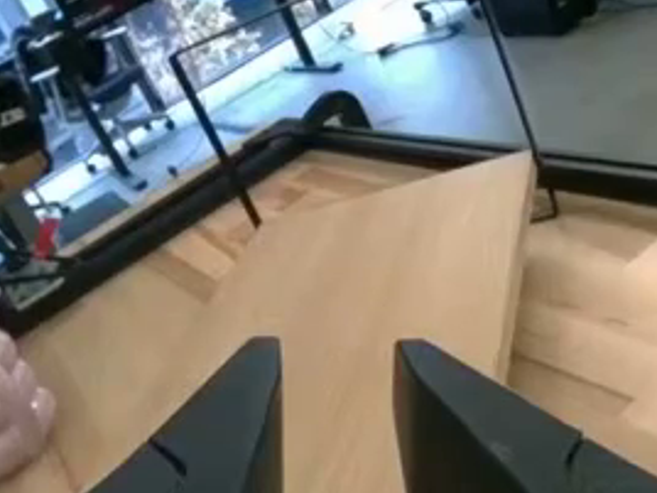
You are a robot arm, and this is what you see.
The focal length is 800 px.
Taking depth into account, what's the distance between the spot at pixel column 344, row 396 and the spot at pixel column 471, row 77? Answer: roughly 3445mm
Is the spot at pixel column 437, row 57 less than 2400mm out from the lens? Answer: no
Which one is more distant from the lens: the spot at pixel column 104, row 60 or the spot at pixel column 72, row 403? Answer: the spot at pixel column 104, row 60
depth of the spot at pixel column 471, row 77 Answer: roughly 3631mm
The spot at pixel column 344, row 396 — depth? Answer: roughly 348mm
Depth-wise, which is further back, the spot at pixel column 611, row 219 or the spot at pixel column 420, row 329? Answer: the spot at pixel column 611, row 219
